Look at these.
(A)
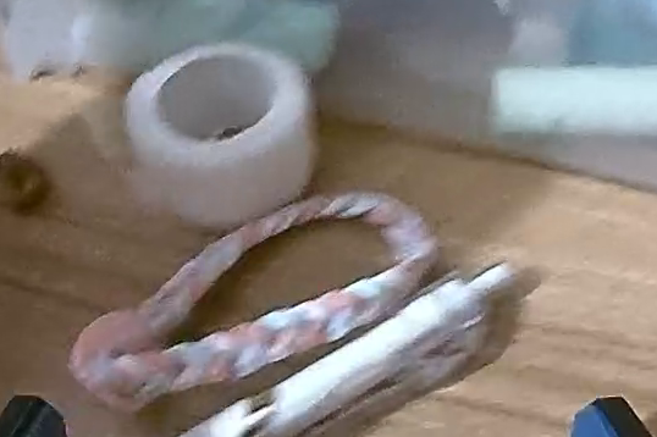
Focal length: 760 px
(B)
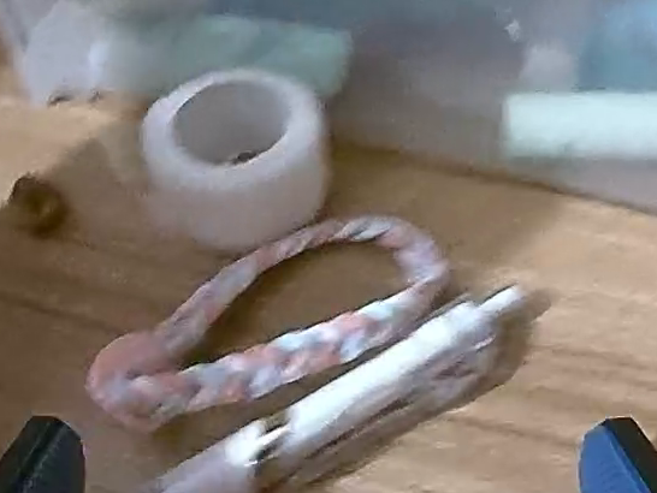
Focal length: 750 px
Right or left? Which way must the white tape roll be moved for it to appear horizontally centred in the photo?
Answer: Right
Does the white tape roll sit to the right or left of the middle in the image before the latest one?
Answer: Left
